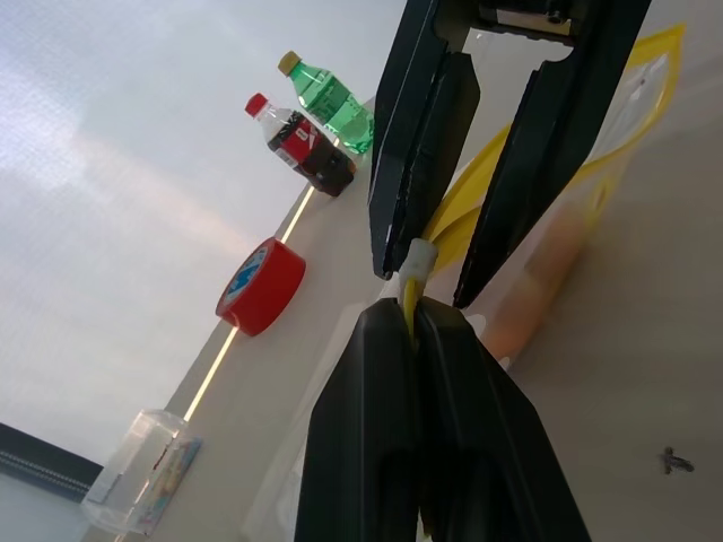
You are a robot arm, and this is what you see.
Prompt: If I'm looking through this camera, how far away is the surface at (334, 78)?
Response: Roughly 595 millimeters.

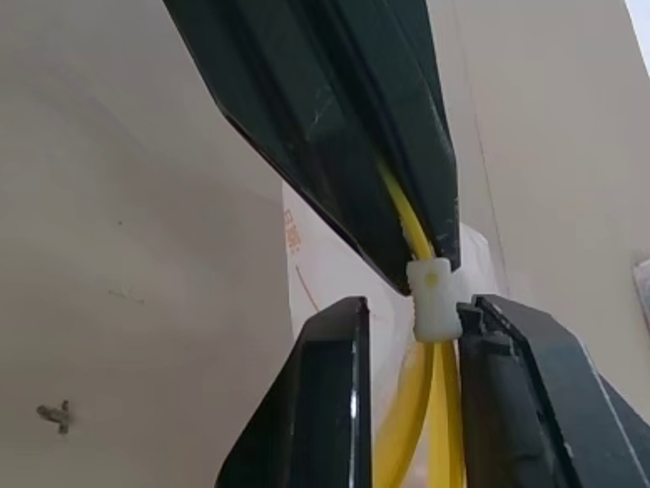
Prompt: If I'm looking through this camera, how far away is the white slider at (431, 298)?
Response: Roughly 90 millimeters.

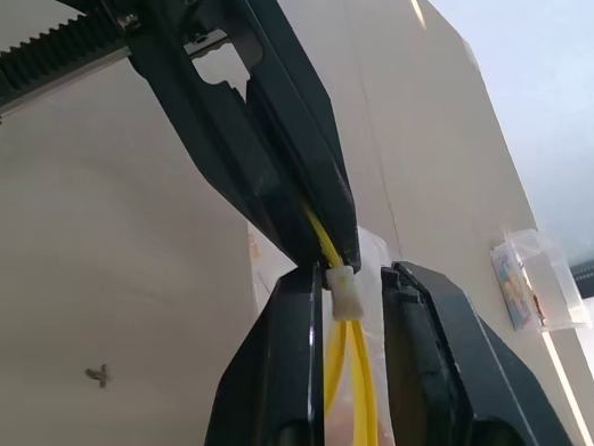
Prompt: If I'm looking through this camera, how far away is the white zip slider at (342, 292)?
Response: Roughly 102 millimeters.

